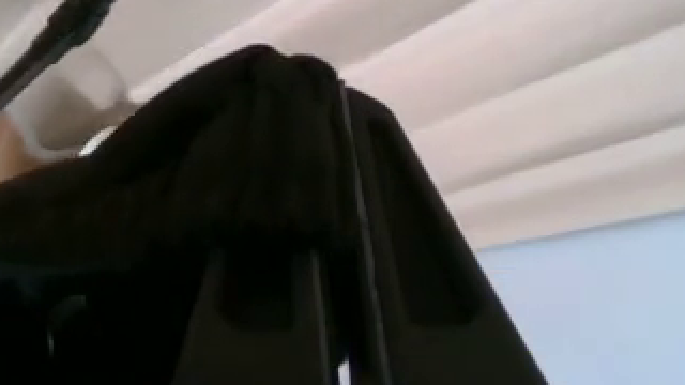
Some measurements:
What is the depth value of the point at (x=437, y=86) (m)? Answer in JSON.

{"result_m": 0.912}

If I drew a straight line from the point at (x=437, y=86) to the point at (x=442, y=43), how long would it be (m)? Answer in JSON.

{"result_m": 0.095}

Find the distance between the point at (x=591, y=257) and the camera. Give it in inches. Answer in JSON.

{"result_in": 50.5}

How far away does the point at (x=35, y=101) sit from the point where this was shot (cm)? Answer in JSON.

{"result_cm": 120.7}

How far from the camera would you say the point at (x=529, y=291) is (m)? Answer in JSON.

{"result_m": 1.352}

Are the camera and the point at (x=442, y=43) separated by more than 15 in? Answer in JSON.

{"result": true}

